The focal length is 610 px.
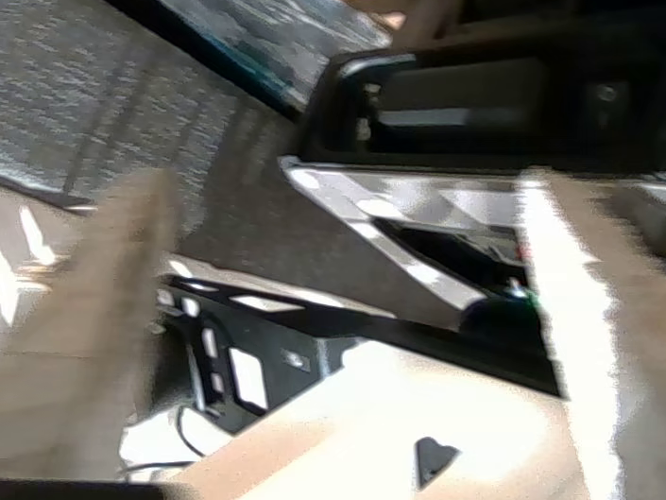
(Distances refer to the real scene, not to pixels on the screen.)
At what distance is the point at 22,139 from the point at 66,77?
7.6cm

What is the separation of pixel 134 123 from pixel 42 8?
142mm

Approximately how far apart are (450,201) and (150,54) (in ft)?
1.461

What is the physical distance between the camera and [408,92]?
0.330m

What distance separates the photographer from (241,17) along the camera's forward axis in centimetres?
67.2

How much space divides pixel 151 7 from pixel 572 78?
517 mm

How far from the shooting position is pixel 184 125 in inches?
27.02

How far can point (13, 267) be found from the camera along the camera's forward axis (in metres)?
0.589

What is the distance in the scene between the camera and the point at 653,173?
0.238 m

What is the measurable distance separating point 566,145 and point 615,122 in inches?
0.83

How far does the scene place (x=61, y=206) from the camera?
61.3 centimetres

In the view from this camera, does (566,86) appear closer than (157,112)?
Yes

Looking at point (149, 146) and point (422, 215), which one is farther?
point (149, 146)

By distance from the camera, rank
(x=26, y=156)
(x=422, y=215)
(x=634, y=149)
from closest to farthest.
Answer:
(x=634, y=149) → (x=422, y=215) → (x=26, y=156)

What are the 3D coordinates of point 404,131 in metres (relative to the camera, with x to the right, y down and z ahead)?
(0.038, -0.063, 0.328)

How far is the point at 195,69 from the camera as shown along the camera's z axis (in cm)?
68.2

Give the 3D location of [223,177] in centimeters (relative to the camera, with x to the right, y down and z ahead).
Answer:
(-13.3, -8.8, 73.0)

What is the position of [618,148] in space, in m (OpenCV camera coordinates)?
(0.115, -0.041, 0.251)

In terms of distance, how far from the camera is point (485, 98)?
295mm

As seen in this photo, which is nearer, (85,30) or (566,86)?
(566,86)

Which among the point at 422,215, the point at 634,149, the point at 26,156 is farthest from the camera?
the point at 26,156

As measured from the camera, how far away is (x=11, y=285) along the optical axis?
586 mm

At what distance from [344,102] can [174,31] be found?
0.382 meters
